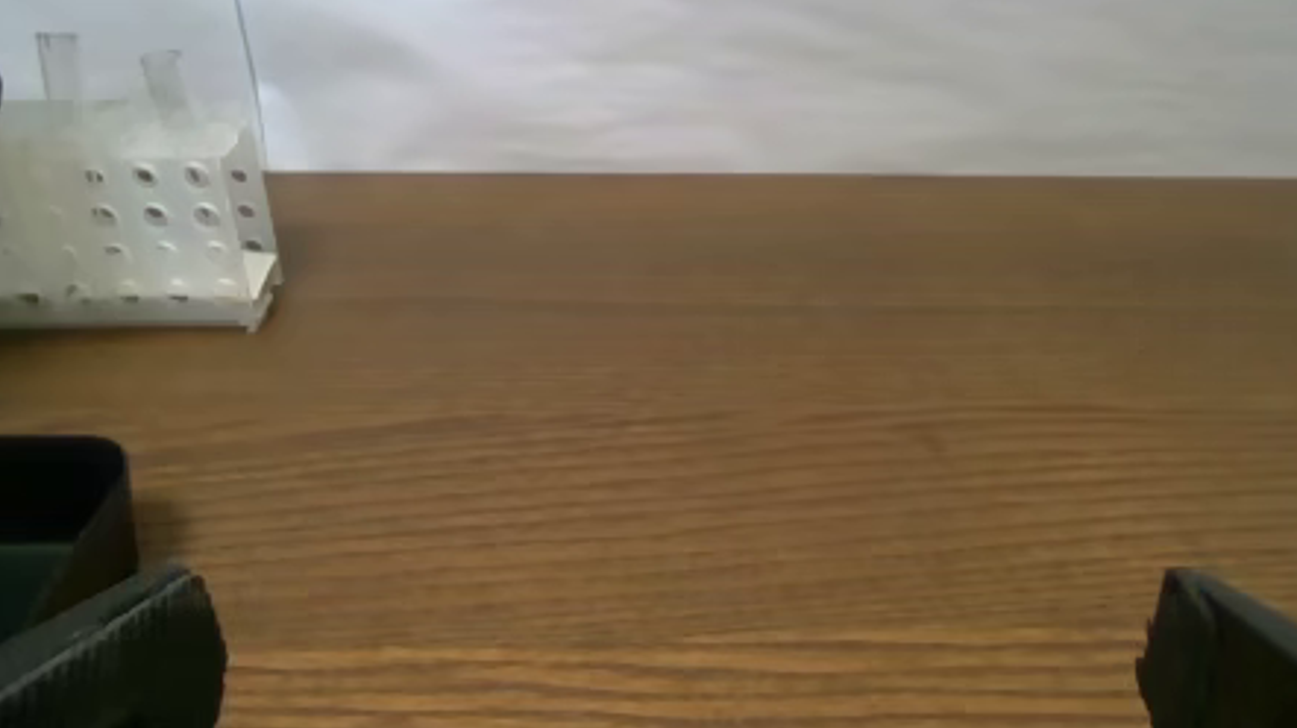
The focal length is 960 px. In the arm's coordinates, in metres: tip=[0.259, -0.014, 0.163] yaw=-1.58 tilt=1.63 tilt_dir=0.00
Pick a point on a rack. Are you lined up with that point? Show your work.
Rack: pixel (39, 221)
Going straight down, the gripper lands: below the image
Gap right in the image ~ -0.303 m
Gap up in the image ~ 0.294 m
Image right, in the arm's axes = (cos(yaw), sin(yaw)) = (cos(-1.58), sin(-1.58)) = (-0.009, -1.000)
Image up, in the arm's axes = (-sin(yaw), cos(yaw)) = (1.000, -0.009)
Move = gap right * image right + gap up * image up = -0.303 * (-0.009, -1.000) + 0.294 * (1.000, -0.009) = (0.297, 0.300) m
Target = tip + move = (0.259, -0.014) + (0.297, 0.300) = (0.556, 0.286) m
Length of the move = sqrt(0.297**2 + 0.300**2) = 0.422 m
Lined up (within 0.02 m)? 0.422 >= 0.02, so no
